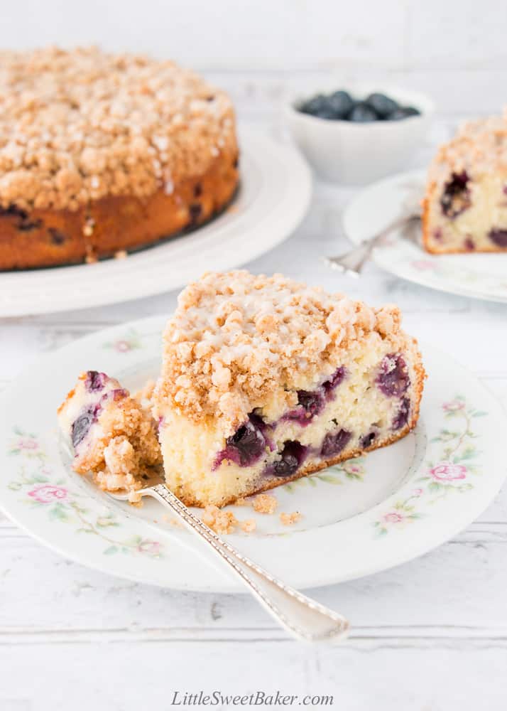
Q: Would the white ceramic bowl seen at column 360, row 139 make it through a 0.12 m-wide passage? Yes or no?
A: Yes.
